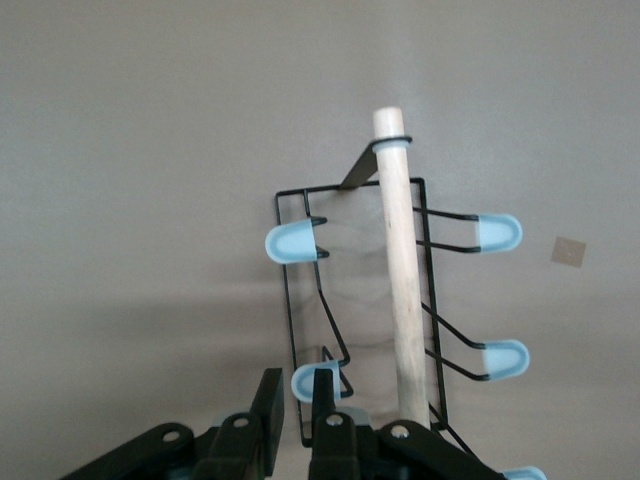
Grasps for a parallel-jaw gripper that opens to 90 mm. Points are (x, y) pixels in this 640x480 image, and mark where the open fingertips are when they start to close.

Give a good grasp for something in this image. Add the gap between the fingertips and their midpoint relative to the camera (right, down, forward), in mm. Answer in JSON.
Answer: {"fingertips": [[253, 247], [333, 236]], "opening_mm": 47, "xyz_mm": [-17, -1, 225]}

